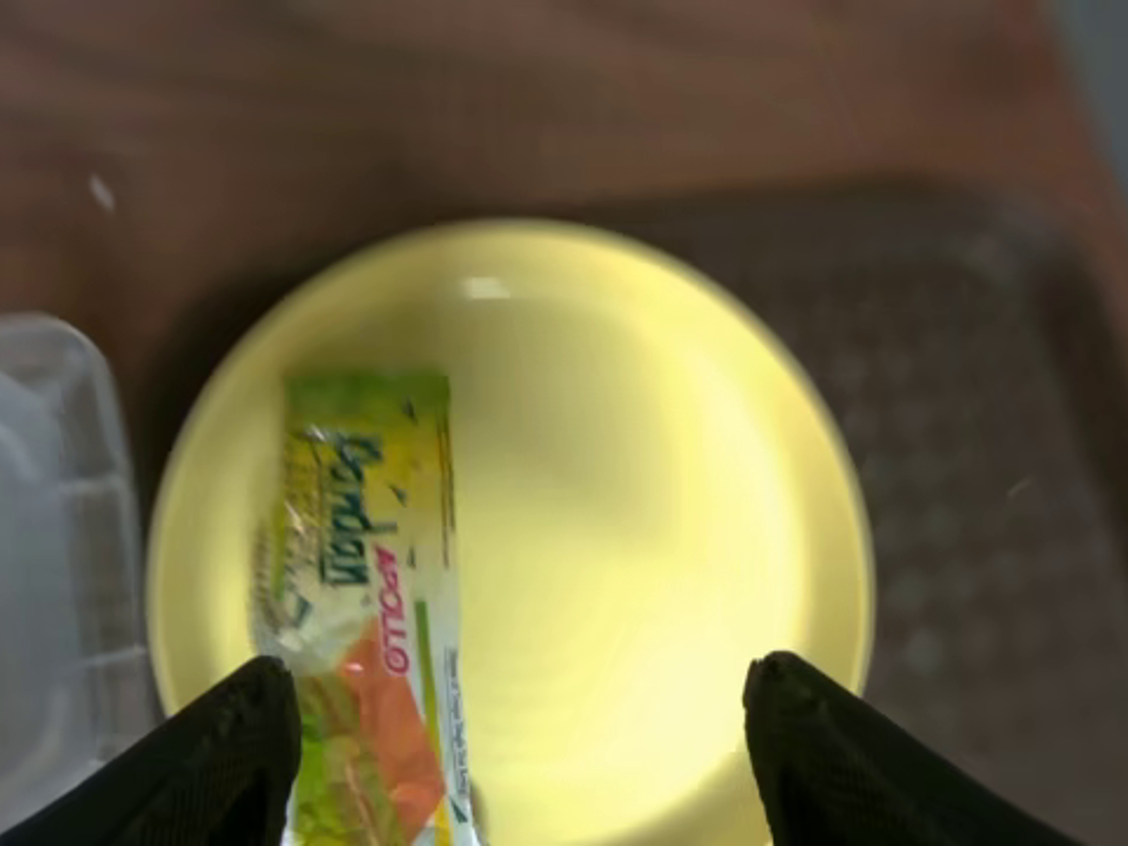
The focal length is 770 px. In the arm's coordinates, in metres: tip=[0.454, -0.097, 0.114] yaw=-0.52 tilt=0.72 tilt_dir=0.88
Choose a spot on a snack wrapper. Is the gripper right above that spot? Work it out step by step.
Snack wrapper: at (356, 586)
Going straight down, the gripper lands at: (453, 656)
Error right in the image ≈ -0.025 m
Error up in the image ≈ 0.018 m
Image right, in the arm's axes = (cos(yaw), sin(yaw)) = (cos(-0.52), sin(-0.52)) = (0.868, -0.497)
Image up, in the arm's axes = (-sin(yaw), cos(yaw)) = (0.497, 0.868)
Move = error right * image right + error up * image up = -0.025 * (0.868, -0.497) + 0.018 * (0.497, 0.868) = (-0.013, 0.028) m
Target = tip + move = (0.454, -0.097) + (-0.013, 0.028) = (0.441, -0.069) m
Length of the move = sqrt((-0.013)^2 + 0.028^2) = 0.031 m
Lined up (within 0.02 m)? 0.031 >= 0.02, so no
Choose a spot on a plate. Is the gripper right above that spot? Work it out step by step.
Plate: at (663, 544)
Going straight down, the gripper lands at: (453, 656)
Error right in the image ≈ 0.061 m
Error up in the image ≈ 0.031 m
Image right, in the arm's axes = (cos(yaw), sin(yaw)) = (cos(-0.52), sin(-0.52)) = (0.868, -0.497)
Image up, in the arm's axes = (-sin(yaw), cos(yaw)) = (0.497, 0.868)
Move = error right * image right + error up * image up = 0.061 * (0.868, -0.497) + 0.031 * (0.497, 0.868) = (0.068, -0.003) m
Target = tip + move = (0.454, -0.097) + (0.068, -0.003) = (0.522, -0.100) m
Length of the move = sqrt(0.068^2 + (-0.003)^2) = 0.068 m
Lined up (within 0.02 m)? 0.068 >= 0.02, so no
